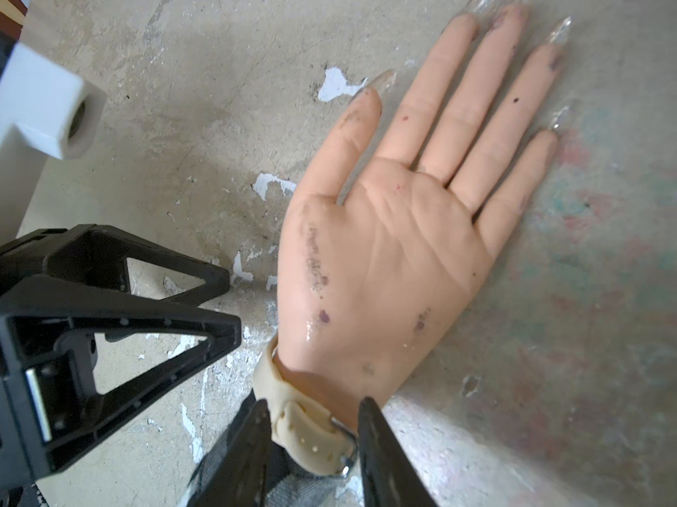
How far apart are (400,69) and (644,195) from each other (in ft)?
0.40

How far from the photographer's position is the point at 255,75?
0.667 ft

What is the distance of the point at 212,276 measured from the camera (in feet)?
0.58

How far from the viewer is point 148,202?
0.23 m

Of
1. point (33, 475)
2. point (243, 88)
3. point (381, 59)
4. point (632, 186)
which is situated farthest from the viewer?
point (243, 88)

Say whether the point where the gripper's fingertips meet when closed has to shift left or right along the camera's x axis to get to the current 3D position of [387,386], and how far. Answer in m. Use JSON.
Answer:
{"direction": "right", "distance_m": 0.028}

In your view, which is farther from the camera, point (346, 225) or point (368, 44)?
point (368, 44)

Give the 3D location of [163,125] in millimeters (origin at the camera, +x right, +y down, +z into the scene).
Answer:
(-155, -105, 236)

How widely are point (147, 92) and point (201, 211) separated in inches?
5.55

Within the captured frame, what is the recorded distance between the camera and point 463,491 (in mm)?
132

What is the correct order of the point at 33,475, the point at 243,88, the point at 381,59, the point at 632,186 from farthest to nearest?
the point at 243,88, the point at 381,59, the point at 632,186, the point at 33,475

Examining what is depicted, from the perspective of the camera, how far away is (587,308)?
0.411 feet

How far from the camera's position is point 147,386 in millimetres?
113

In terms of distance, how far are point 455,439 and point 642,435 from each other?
0.209ft

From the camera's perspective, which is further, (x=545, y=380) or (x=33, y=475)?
(x=545, y=380)

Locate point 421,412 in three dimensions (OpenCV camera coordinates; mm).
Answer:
(39, 71, 141)

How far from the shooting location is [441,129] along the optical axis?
0.424 feet

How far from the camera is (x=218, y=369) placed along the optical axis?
0.611 ft

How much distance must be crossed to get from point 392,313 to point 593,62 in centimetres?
13.4

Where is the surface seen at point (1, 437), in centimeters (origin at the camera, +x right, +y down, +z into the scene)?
(-11.0, 5.6, 8.2)

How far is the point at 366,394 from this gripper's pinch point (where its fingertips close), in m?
0.03

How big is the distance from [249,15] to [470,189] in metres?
0.21

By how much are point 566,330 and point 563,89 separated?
3.88 inches

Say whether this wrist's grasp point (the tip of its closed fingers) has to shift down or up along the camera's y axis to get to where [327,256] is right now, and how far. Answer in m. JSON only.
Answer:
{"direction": "up", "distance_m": 0.050}

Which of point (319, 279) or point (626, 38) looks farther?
point (626, 38)

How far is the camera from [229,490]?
59mm

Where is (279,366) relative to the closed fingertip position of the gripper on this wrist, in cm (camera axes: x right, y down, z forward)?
(-1.4, -0.9, 1.4)
